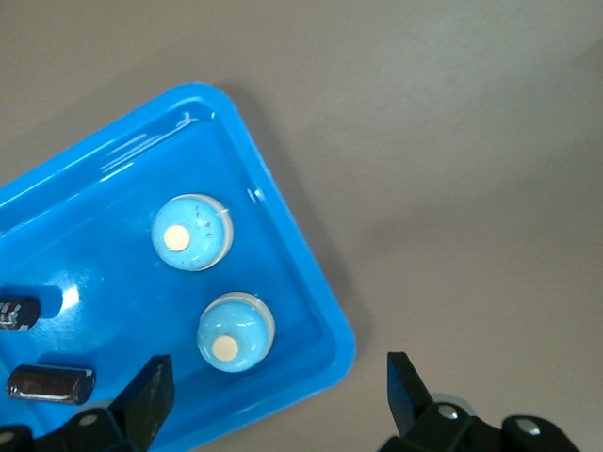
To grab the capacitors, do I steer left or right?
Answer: left
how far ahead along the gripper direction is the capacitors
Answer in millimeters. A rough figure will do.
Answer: 133
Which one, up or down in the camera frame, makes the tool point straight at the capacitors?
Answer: down
